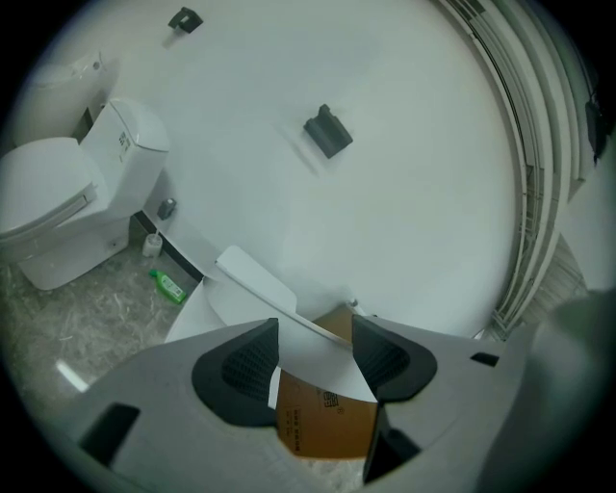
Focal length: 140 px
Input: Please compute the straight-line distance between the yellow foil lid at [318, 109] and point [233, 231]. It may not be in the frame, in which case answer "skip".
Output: skip
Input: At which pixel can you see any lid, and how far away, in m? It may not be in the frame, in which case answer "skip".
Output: [253, 280], 0.539 m
